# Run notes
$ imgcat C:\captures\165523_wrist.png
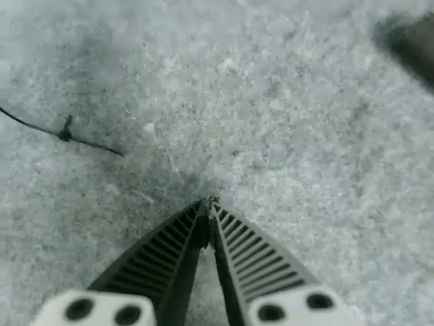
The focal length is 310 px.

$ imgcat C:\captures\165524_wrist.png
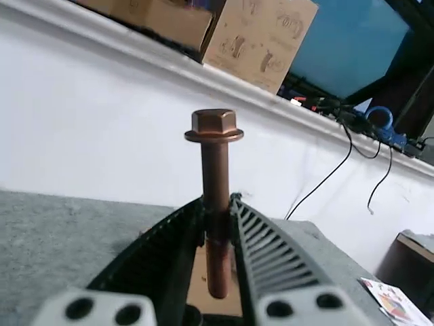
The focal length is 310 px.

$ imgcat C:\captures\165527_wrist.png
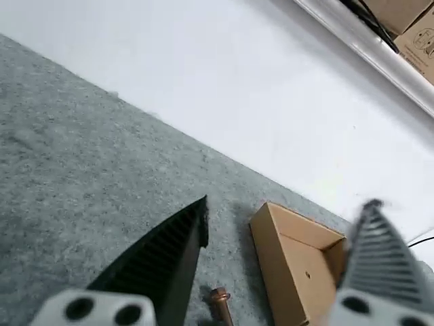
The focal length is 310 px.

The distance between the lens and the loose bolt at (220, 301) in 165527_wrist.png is 27.1cm.
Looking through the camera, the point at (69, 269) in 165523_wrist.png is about 15.4cm away.
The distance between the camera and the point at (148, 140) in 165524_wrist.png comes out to 51.0cm.
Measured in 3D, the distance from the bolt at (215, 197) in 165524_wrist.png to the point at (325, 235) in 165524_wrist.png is 77.8cm.
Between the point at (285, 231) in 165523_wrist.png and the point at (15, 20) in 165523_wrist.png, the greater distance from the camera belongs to the point at (15, 20) in 165523_wrist.png.
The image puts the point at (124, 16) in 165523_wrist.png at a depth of 16.5cm.
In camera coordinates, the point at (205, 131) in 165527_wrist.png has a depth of 49.1cm.
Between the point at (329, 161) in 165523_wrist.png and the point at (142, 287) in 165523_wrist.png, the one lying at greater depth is the point at (329, 161) in 165523_wrist.png.
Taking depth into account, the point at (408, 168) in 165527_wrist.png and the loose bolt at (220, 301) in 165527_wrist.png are 44.5cm apart.
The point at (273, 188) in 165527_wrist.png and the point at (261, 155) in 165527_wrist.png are 6.1cm apart.
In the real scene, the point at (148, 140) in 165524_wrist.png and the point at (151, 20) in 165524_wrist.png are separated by 18.8cm, point to point.
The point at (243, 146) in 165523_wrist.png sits 14.9cm from the camera.
